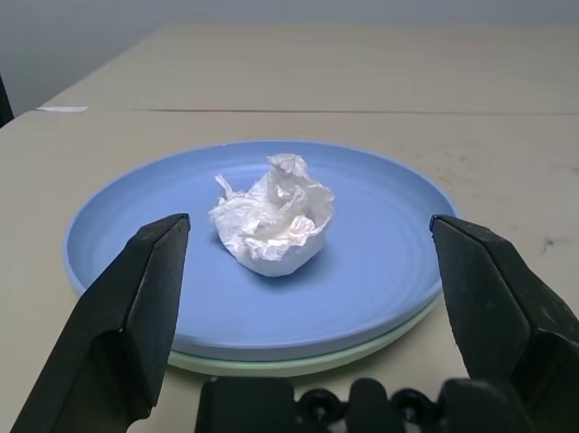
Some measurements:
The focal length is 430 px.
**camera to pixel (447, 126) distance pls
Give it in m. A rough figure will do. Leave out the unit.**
0.43

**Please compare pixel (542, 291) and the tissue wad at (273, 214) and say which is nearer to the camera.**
pixel (542, 291)

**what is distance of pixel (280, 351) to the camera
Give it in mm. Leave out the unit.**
155

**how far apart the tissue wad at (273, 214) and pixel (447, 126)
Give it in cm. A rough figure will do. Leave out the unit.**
30

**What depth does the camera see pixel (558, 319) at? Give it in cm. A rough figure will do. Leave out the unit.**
9

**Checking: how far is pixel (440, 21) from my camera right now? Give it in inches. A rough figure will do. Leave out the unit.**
43

